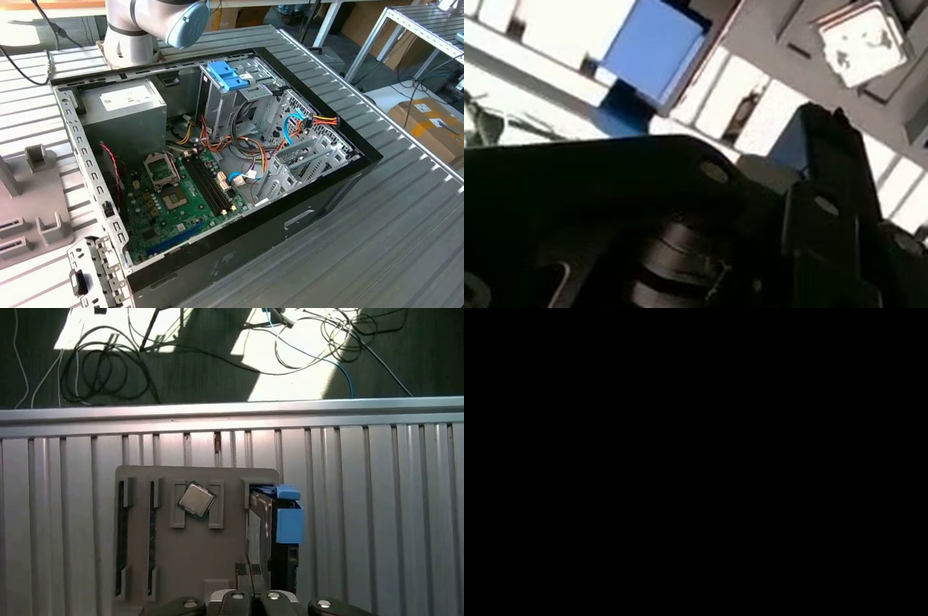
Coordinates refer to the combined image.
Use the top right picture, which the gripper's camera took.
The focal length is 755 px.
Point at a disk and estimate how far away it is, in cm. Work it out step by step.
Pixel: (864, 41)
Opposite edges: (825, 60), (900, 23)
Size in pixels = √((900 − 825)² + (60 − 23)²) = 84 px
Real size ≈ 3.7 cm
Distance from the camera = focal length × real size / size in pixels = 755 × 3.7 / 84 = 33.3 cm
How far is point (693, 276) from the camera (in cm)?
11.5
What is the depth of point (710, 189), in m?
0.113
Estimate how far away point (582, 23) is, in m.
0.369
